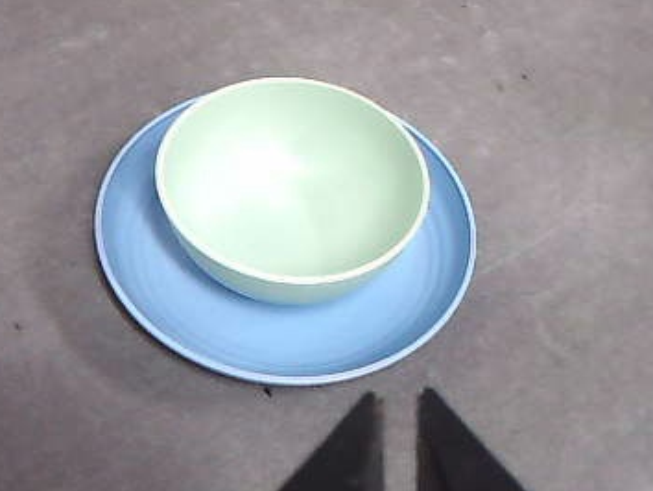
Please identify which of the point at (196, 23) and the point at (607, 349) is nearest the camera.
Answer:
The point at (607, 349).
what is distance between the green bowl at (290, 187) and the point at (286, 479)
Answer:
Approximately 16.7 cm.
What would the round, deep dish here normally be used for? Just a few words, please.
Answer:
Holding food, like soup or cereal
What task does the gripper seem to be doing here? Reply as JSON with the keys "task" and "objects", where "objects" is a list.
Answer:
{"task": "placing a bowl on a plate or picking it up from there", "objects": ["light green bowl", "blue plate"]}
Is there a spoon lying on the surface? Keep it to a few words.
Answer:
No, there's no spoon
